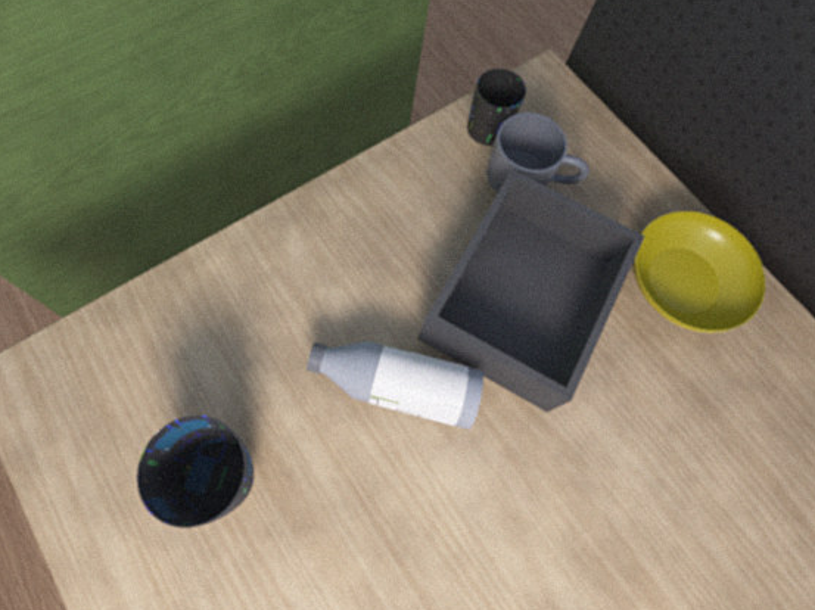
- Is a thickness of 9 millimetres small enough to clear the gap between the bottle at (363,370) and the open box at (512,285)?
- no
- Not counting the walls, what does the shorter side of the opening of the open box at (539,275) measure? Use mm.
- 135 millimetres
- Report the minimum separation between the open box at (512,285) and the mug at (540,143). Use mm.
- 7 millimetres
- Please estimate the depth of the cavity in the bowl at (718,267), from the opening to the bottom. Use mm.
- 32 millimetres
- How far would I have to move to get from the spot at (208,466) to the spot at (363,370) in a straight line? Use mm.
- 177 millimetres
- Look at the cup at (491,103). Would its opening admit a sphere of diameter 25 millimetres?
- yes
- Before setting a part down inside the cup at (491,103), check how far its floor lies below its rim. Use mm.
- 69 millimetres
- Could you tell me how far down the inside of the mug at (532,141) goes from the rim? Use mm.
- 64 millimetres
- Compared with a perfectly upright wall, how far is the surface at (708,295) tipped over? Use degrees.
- 89°
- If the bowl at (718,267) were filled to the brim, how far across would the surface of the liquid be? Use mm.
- 137 millimetres
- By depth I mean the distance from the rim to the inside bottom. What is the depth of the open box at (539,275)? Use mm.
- 62 millimetres
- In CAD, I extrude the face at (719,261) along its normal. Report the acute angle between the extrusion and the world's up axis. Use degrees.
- 29°
